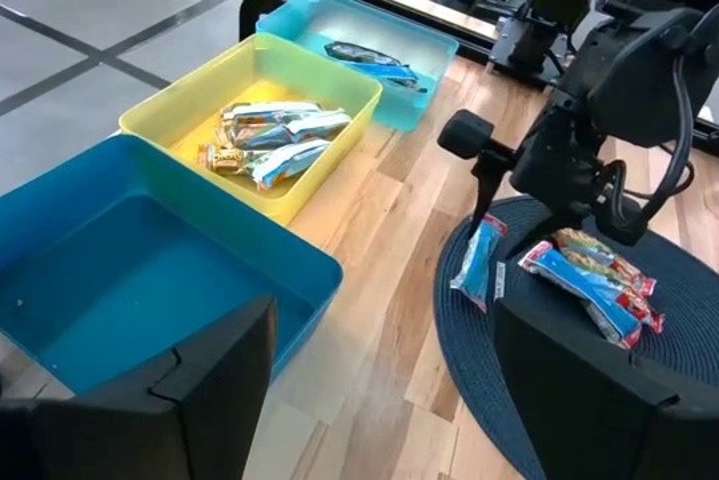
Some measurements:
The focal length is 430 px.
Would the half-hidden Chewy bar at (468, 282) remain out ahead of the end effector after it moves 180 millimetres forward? yes
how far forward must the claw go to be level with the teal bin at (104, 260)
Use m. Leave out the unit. 0.259
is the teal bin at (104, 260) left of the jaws yes
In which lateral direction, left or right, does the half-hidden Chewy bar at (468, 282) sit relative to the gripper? right
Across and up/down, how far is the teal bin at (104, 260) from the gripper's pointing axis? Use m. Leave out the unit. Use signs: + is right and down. (-0.235, 0.090)
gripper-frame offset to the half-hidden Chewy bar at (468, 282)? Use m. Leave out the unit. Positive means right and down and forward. (0.101, 0.125, 0.290)
